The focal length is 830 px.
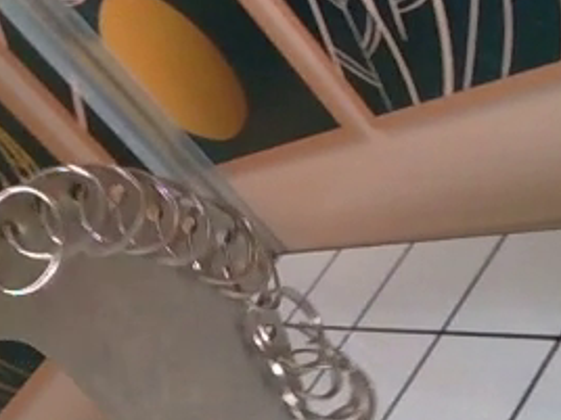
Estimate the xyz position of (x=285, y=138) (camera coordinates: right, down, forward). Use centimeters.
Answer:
(0.3, -6.4, 78.3)

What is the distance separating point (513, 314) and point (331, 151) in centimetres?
24.5

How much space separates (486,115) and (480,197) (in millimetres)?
83

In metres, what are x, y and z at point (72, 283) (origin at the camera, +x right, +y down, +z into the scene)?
(-0.047, 0.016, 0.182)

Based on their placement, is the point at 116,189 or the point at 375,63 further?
the point at 375,63

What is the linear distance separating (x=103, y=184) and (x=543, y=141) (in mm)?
479

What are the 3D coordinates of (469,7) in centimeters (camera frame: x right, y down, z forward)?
(11.6, -12.5, 55.7)

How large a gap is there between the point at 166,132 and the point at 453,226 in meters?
0.323

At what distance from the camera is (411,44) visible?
0.608 metres

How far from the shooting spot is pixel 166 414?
0.644 ft

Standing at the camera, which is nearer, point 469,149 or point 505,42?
point 505,42

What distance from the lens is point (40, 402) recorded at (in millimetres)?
793

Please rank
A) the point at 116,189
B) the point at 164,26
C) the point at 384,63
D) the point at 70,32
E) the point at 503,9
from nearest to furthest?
1. the point at 116,189
2. the point at 503,9
3. the point at 384,63
4. the point at 164,26
5. the point at 70,32

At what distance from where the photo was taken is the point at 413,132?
67.4 cm

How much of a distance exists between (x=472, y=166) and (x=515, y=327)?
0.150 m

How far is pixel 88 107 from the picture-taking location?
86.2cm

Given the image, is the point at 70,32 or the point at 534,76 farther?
the point at 70,32

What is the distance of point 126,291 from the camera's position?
0.187 m

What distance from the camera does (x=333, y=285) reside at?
2.537 feet

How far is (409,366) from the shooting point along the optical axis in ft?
1.975

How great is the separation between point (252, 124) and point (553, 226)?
0.293m

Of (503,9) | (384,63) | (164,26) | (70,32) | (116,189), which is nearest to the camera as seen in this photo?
(116,189)

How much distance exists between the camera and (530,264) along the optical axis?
0.605 m
